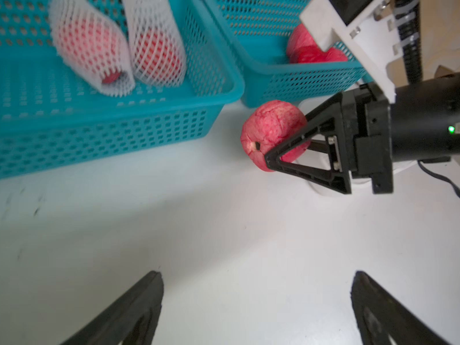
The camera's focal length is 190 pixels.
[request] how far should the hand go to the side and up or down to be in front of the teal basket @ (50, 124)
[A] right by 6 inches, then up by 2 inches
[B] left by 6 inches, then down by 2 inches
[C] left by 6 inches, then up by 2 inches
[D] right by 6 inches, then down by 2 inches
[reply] [C] left by 6 inches, then up by 2 inches
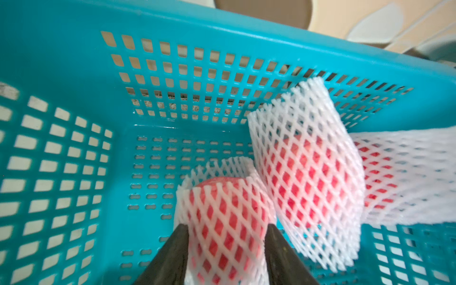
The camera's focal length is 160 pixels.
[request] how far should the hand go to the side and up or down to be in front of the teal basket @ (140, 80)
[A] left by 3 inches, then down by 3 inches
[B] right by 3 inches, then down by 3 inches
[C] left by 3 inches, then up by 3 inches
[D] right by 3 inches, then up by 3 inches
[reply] [C] left by 3 inches, then up by 3 inches
